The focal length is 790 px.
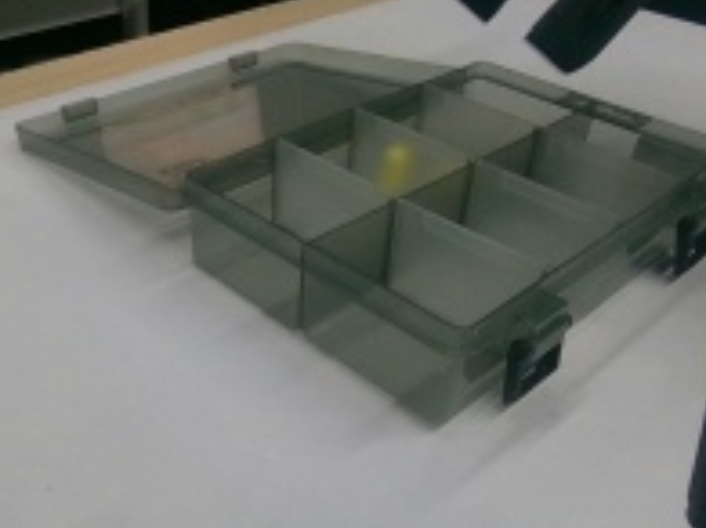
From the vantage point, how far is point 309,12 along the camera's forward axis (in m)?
0.598

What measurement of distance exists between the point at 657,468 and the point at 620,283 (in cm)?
9.2

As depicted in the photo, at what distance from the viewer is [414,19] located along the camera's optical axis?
0.589 m

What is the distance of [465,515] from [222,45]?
0.400 meters

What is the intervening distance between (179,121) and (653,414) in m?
0.271

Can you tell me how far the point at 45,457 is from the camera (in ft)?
0.748

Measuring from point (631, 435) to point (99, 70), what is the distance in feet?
1.263

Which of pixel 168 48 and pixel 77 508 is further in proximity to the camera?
pixel 168 48

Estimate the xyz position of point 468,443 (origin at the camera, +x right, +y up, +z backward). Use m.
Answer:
(0.036, -0.057, -0.255)

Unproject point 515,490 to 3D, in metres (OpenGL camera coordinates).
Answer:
(0.048, -0.068, -0.241)

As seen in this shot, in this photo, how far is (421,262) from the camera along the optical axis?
294mm

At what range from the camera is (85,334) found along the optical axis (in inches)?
10.88

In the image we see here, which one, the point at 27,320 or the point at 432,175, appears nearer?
the point at 27,320

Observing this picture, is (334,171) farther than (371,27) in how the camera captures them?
No

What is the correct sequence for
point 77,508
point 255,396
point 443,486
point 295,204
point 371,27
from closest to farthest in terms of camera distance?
point 77,508, point 443,486, point 255,396, point 295,204, point 371,27

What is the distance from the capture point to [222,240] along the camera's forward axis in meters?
0.302

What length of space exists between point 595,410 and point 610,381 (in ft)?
0.059

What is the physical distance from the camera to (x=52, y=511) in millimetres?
212

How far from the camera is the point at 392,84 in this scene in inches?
18.85

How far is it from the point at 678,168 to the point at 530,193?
8.9 centimetres

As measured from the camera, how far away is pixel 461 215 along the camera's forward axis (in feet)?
1.097

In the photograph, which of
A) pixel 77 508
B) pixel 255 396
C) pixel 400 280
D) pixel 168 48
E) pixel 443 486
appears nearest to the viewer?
pixel 77 508

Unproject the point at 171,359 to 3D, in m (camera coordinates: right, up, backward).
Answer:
(-0.064, -0.034, -0.271)
